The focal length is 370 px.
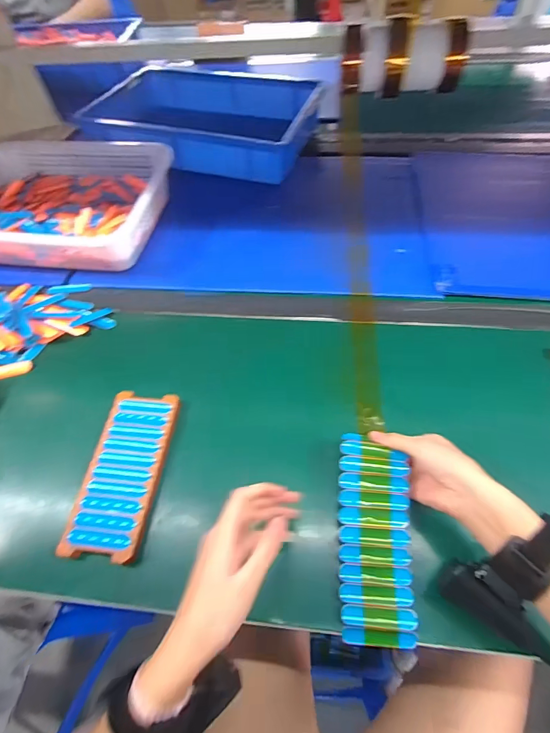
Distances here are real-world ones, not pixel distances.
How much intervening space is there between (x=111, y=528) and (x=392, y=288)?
0.46 metres

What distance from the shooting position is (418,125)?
1167 mm

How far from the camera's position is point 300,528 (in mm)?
403

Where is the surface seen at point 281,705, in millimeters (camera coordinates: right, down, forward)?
(9, 441, 478)

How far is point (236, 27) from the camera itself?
1157 millimetres

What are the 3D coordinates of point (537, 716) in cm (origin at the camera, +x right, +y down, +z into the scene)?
(56.3, 75.1, 78.0)

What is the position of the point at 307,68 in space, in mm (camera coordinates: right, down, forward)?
(105, -942, 1154)

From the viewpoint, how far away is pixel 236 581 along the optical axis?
0.26 metres

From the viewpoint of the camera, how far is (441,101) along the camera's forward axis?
44.45 inches

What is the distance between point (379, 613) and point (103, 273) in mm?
576

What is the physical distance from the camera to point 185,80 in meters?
0.81

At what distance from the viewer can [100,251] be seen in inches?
21.08

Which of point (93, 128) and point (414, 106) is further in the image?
point (414, 106)

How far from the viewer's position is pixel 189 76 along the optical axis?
2.672 feet

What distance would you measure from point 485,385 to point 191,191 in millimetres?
600

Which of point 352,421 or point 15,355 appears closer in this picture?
point 352,421

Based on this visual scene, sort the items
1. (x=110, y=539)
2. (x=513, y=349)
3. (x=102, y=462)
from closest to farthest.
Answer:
1. (x=110, y=539)
2. (x=102, y=462)
3. (x=513, y=349)

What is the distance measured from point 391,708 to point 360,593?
331mm

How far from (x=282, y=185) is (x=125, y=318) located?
39.1 cm

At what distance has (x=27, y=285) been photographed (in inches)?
22.47

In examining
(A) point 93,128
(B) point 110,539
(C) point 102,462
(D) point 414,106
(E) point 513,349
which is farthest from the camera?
(D) point 414,106

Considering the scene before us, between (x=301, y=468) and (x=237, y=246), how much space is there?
410 mm

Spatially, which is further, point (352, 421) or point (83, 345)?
point (83, 345)
